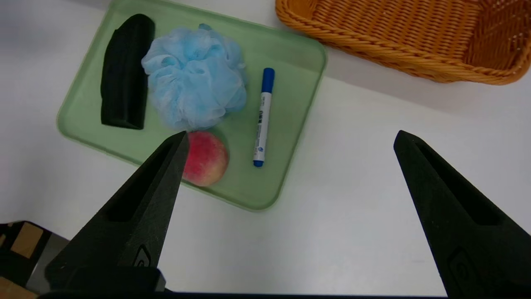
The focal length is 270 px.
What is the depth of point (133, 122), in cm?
40.4
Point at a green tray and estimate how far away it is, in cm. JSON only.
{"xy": [275, 49], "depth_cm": 41.8}
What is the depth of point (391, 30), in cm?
39.2
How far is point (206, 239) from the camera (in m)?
0.38
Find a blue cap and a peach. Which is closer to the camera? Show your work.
Blue cap: pixel (268, 78), depth ≈ 39.5 cm
Peach: pixel (207, 162), depth ≈ 33.6 cm
Depths: 33.6 < 39.5
Closer: peach
